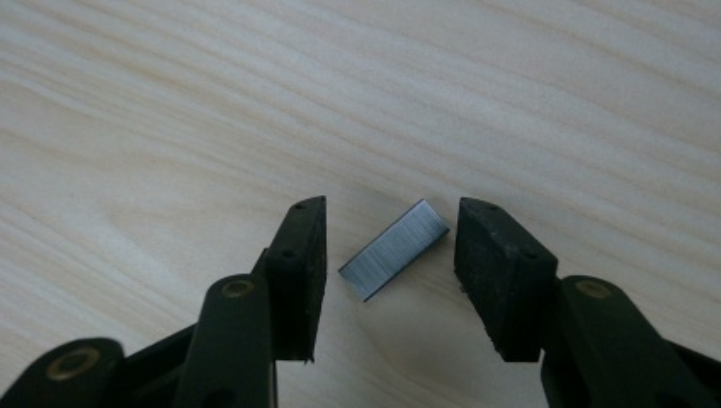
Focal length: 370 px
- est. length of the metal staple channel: 3 cm
